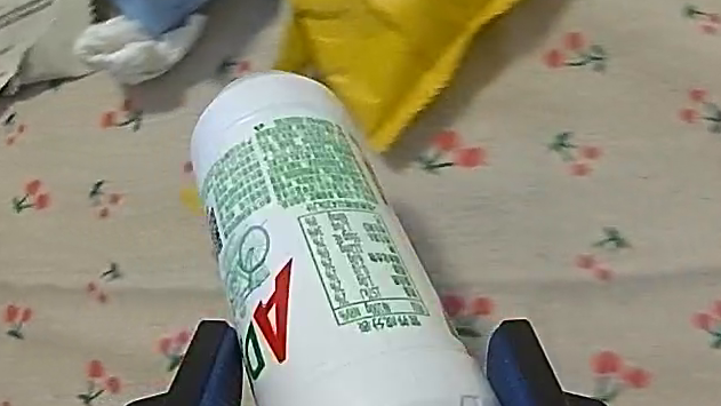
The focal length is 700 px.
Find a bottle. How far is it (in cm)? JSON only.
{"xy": [335, 272], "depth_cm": 11.2}
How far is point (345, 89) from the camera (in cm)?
20.7
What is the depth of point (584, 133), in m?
0.193
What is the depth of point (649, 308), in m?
0.171
